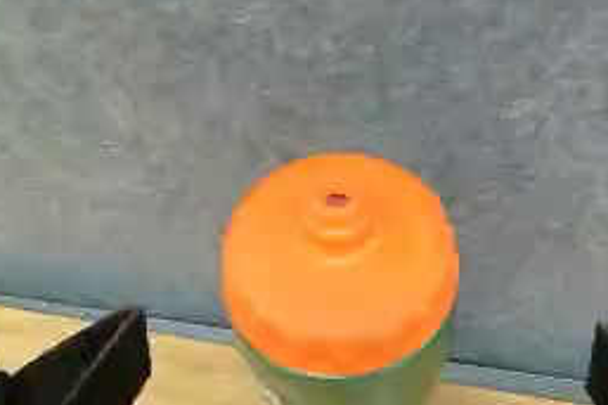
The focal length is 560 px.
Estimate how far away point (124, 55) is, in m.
0.222
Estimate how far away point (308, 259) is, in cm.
15.4
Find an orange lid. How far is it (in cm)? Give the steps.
Pixel: (337, 266)
Endpoints: (223, 265), (457, 265)
Size in pixels = 457 - 223 = 234 px
Physical size: about 6.8 cm
Depth = focal length * physical size / size in pixels = 560 * 6.8 / 234 = 16.3 cm
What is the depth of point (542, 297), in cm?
30.7
